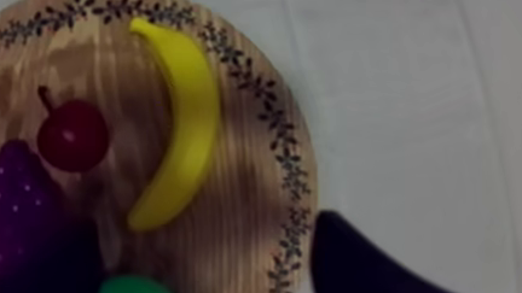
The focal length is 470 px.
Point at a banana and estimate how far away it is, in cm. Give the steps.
Pixel: (175, 183)
Opposite edges: (172, 219), (175, 32)
Span in the image = sqrt((175 - 172)^2 + (219 - 32)^2) = 187 px
Real span ≈ 12.7 cm
Depth = focal length * real span / span in the image = 470 * 12.7 / 187 = 31.9 cm
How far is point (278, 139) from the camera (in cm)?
34.2
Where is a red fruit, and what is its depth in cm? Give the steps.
Pixel: (74, 135)
Opposite edges: (72, 171), (74, 100)
Span in the image = sqrt((74 - 72)^2 + (171 - 100)^2) = 71 px
Real span ≈ 4.5 cm
Depth = focal length * real span / span in the image = 470 * 4.5 / 71 = 29.8 cm
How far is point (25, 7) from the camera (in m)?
0.315
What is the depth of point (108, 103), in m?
0.327
